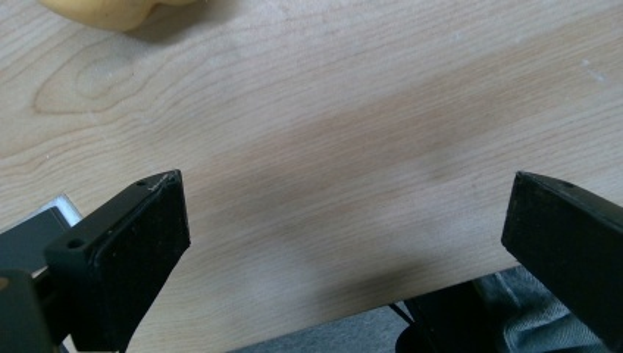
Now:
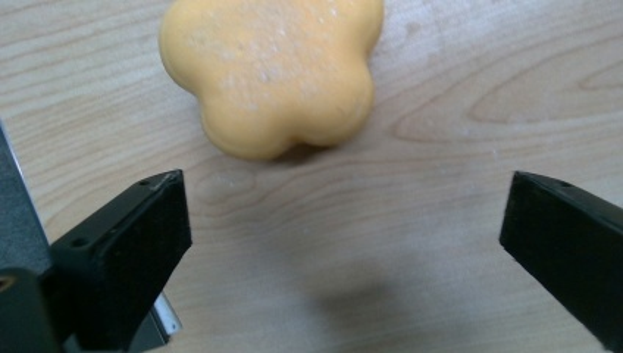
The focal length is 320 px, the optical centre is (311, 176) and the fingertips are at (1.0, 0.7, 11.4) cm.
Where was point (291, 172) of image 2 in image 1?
[164, 54]
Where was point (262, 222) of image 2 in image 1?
[147, 111]
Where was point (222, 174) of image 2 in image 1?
[98, 64]
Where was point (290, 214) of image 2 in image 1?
[173, 98]
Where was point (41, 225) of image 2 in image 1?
out of view
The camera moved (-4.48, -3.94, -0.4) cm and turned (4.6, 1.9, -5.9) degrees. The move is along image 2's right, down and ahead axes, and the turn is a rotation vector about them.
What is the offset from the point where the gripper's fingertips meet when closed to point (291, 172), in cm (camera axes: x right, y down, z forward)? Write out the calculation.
In image 1: (164, 54)
Lens distortion: small
Corrected for the turn = (164, 54) rotated by (-4.6, -1.9, 5.9) degrees = (167, 66)
Disparity in x = 167 - 291 = -124 px
Pixels from centre = 167 - 311 = -144 px
Depth = (focal length × move right - pixels from centre × move ahead) / disparity = (320 × (-4.48) - (-144) × (-0.4)) / (-124) = (-1433.6 - 57.6) / (-124) = -1491.2 / (-124) = 12.0 cm
Right of the camera = (x - centre x) × depth / focal length = (291 - 311) × 12.0 / 320 = -0.8 cm
Down from the camera = (y - centre y) × depth / focal length = (172 - 176) × 12.0 / 320 = -0.1 cm
From the fingertips = (right, down, depth) - fingertips = (-0.8, -0.1, 12.0) - (1.0, 0.7, 11.4) = (-1.8, -0.8, 0.6) cm
Would the fingertips close on that exact spot? maybe
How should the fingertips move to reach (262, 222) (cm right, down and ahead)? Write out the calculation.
In image 1: (147, 111)
Lens distortion: small
Corrected for the turn = (147, 111) rotated by (-4.6, -1.9, 5.9) degrees = (142, 119)
Disparity in x = 142 - 262 = -120 px
Pixels from centre = 142 - 311 = -169 px
Depth = (focal length × move right - pixels from centre × move ahead) / disparity = (320 × (-4.48) - (-169) × (-0.4)) / (-120) = (-1433.6 - 67.6) / (-120) = -1501.2 / (-120) = 12.5 cm
Right of the camera = (x - centre x) × depth / focal length = (262 - 311) × 12.5 / 320 = -1.9 cm
Down from the camera = (y - centre y) × depth / focal length = (222 - 176) × 12.5 / 320 = 1.8 cm
From the fingertips = (right, down, depth) - fingertips = (-1.9, 1.8, 12.5) - (1.0, 0.7, 11.4) = (-2.9, 1.1, 1.1) cm
Would the fingertips close on that exact spot? maybe
